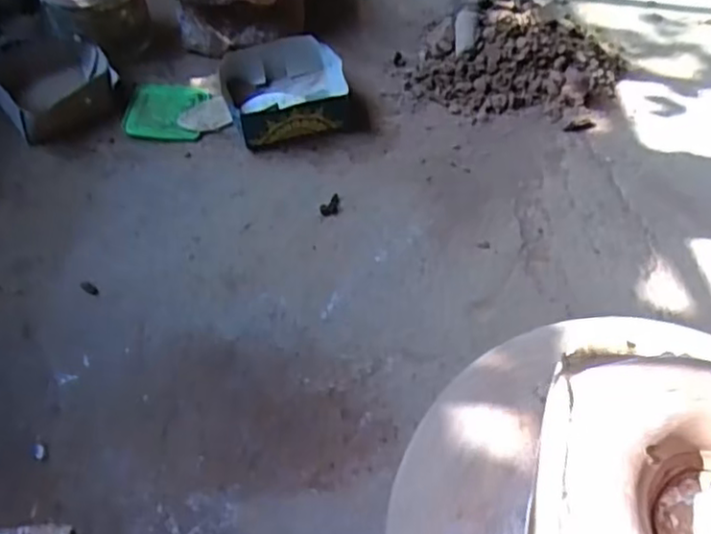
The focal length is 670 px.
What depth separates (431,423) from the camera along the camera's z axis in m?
0.53

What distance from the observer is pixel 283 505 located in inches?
29.97

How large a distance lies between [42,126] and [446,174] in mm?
654

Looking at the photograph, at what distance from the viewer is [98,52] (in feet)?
3.85

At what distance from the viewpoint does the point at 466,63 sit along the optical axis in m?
1.18

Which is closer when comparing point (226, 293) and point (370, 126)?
point (226, 293)

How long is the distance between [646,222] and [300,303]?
542 millimetres

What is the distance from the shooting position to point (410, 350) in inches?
34.93

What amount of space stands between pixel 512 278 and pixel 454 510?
0.52 metres

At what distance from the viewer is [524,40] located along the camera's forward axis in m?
1.17

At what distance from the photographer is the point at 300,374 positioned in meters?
0.86

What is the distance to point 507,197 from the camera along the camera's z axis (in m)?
1.05

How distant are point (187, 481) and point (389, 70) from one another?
79.7 centimetres

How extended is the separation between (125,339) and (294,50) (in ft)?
1.95

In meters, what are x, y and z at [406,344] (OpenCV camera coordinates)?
(0.068, 0.103, 0.893)

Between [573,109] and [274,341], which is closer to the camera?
[274,341]

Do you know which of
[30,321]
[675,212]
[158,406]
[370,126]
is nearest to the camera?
[158,406]

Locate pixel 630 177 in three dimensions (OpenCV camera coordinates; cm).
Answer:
(44.3, -14.4, 107.1)

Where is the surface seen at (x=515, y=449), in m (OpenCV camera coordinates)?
(0.123, 0.141, 0.512)

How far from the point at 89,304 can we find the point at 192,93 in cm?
44.4

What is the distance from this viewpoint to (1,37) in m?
1.17

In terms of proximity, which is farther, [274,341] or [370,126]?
[370,126]

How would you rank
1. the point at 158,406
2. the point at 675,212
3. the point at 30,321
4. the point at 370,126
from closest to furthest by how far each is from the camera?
the point at 158,406, the point at 30,321, the point at 675,212, the point at 370,126
